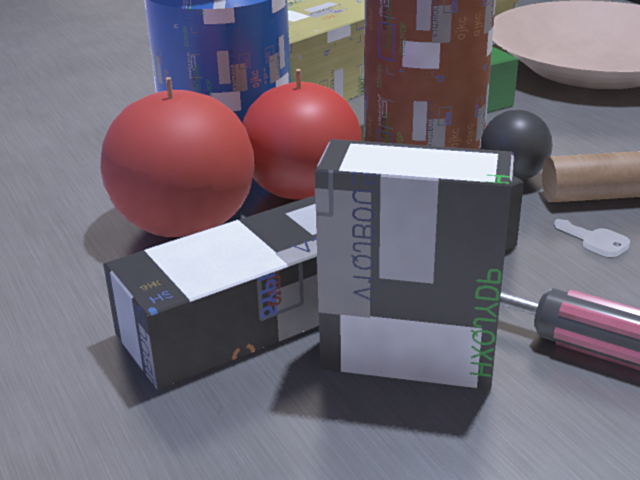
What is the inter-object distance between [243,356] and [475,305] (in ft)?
0.34

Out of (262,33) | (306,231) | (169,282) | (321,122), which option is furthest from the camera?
(262,33)

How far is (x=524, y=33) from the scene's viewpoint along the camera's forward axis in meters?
0.69

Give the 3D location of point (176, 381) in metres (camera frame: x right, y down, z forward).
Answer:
(-0.058, 0.057, 0.360)

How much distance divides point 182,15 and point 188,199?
12.1cm

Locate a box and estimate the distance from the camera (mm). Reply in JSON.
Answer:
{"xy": [411, 259], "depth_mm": 330}

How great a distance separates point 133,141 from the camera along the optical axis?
42.1 cm

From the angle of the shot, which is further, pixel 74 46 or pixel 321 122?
pixel 74 46

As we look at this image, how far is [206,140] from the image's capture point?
0.42 meters

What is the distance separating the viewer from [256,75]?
0.51 metres

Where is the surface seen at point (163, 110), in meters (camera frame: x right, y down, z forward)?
(-0.075, -0.062, 0.426)

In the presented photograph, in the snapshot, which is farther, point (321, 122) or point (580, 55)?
point (580, 55)

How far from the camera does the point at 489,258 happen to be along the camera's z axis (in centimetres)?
32.2

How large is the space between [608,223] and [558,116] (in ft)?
0.46

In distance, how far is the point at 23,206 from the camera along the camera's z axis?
49.4 cm

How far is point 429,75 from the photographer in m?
0.49

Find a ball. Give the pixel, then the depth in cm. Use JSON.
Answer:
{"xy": [520, 140], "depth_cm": 48.1}

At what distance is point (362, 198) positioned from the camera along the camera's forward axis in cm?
32.1

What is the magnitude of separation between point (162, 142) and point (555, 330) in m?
0.20
